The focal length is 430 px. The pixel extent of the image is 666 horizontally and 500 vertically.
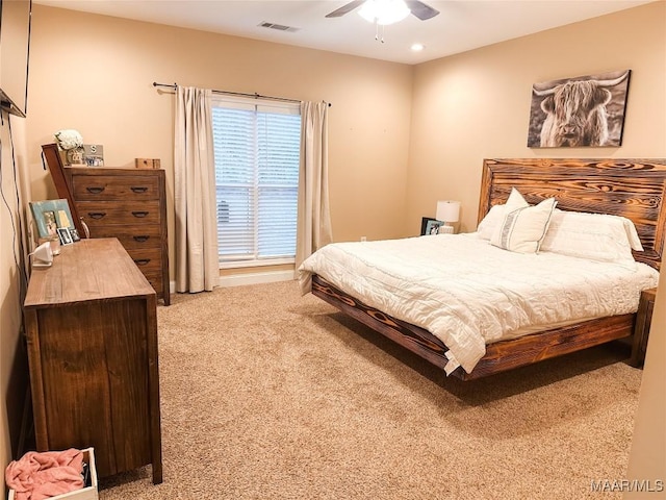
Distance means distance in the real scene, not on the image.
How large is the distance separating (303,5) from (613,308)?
132 inches

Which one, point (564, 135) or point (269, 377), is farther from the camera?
point (564, 135)

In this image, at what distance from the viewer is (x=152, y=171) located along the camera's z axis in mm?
4000

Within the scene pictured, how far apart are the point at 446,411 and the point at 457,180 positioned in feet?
10.8

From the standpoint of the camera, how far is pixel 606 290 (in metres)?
2.97

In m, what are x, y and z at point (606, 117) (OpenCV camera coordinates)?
(2.29, -1.11, 3.64)

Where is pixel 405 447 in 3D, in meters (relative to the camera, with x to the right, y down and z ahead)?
(0.36, 0.99, 2.17)

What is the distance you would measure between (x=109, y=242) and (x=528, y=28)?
407cm

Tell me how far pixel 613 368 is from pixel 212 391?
111 inches

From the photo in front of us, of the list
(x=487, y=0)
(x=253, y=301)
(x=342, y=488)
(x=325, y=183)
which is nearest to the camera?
(x=342, y=488)

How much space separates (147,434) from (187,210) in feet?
9.98

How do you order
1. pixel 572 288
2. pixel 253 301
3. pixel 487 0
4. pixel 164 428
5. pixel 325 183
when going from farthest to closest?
pixel 325 183 → pixel 253 301 → pixel 487 0 → pixel 572 288 → pixel 164 428

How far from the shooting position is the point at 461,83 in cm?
504

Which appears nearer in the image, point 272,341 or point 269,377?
point 269,377

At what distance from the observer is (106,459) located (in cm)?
176

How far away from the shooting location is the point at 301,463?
2.03m

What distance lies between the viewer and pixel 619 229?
3.44m

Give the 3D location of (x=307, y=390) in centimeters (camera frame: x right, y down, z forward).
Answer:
(-16, 87, 271)

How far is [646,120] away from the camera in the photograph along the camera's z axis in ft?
11.2

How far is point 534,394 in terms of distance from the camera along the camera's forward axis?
2732mm

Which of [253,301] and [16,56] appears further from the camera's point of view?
[253,301]

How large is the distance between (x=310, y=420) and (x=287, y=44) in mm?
4101

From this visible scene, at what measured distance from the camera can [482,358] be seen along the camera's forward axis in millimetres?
2467
